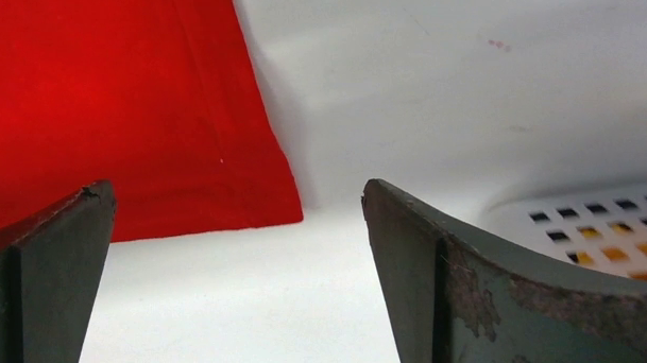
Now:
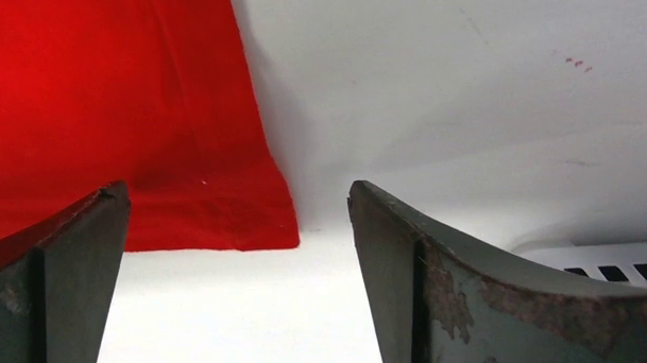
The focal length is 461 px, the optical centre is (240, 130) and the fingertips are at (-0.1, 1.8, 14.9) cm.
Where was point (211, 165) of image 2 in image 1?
[228, 151]
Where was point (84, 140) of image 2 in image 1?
[126, 133]
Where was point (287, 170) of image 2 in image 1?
[288, 150]
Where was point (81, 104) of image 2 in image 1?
[124, 102]
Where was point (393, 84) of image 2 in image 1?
[364, 71]
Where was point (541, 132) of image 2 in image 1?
[485, 101]
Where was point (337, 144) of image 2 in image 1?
[327, 125]
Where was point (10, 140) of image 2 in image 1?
[67, 137]
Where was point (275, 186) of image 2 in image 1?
[280, 165]
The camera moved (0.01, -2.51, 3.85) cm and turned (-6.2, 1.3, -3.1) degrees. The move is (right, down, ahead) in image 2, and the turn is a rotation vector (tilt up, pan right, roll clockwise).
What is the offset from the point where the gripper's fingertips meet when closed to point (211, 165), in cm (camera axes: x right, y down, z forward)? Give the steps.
In image 1: (228, 151)
Lens distortion: small
Without the rotation = (228, 151) rotated by (6.2, -1.3, 3.1) degrees = (218, 100)
Shift in y = 100 − 165 = -65 px
Pixels from centre = 100 − 130 = -30 px
Depth = (focal length × move down − pixels from centre × move ahead) / shift = (461 × (-2.51) − (-30) × 3.85) / (-65) = (-1157.11 − (-115.5)) / (-65) = -1041.61 / (-65) = 16.0 cm
Right of the camera = (x − centre x) × depth / focal length = (211 − 240) × 16.0 / 461 = -1.0 cm
Down from the camera = (y − centre y) × depth / focal length = (165 − 130) × 16.0 / 461 = 1.2 cm
From the fingertips = (right, down, depth) − fingertips = (-1.0, 1.2, 16.0) − (-0.1, 1.8, 14.9) = (-0.9, -0.6, 1.1) cm
Between the fingers? maybe
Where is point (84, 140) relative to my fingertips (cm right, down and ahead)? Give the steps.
In image 1: (126, 133)
Lens distortion: small
Without the rotation = (126, 133) rotated by (6.2, -1.3, 3.1) degrees = (115, 76)
Shift in y = 76 − 140 = -64 px
Pixels from centre = 76 − 130 = -54 px
Depth = (focal length × move down − pixels from centre × move ahead) / shift = (461 × (-2.51) − (-54) × 3.85) / (-64) = (-1157.11 − (-207.9)) / (-64) = -949.21 / (-64) = 14.8 cm
Right of the camera = (x − centre x) × depth / focal length = (84 − 240) × 14.8 / 461 = -5.0 cm
Down from the camera = (y − centre y) × depth / focal length = (140 − 130) × 14.8 / 461 = 0.3 cm
From the fingertips = (right, down, depth) − fingertips = (-5.0, 0.3, 14.8) − (-0.1, 1.8, 14.9) = (-4.9, -1.5, -0.1) cm
Between the fingers? maybe
